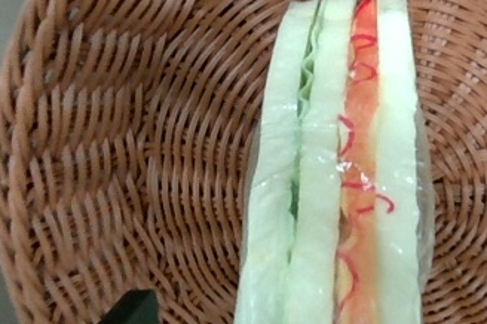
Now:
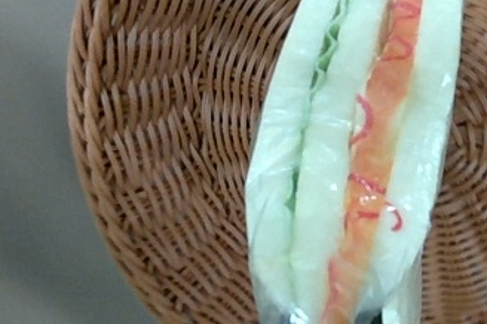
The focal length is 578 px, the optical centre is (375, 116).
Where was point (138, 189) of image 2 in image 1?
[72, 272]
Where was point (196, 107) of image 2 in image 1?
[141, 175]
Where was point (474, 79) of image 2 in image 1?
[450, 132]
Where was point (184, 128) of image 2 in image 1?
[127, 199]
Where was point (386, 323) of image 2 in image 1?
moved
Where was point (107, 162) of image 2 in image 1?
[35, 242]
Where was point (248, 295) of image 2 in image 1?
out of view
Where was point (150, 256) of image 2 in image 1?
out of view
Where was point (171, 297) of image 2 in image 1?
out of view
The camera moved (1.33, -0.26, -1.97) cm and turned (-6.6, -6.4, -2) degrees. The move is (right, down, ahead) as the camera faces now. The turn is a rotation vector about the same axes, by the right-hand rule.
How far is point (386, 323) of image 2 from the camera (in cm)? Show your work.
Same point in image 1: it moved, so can't triangulate
Estimated depth ~ 12.9 cm
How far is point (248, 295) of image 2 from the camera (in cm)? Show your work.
Same point in image 1: out of view, so can't triangulate
Estimated depth ~ 28.6 cm
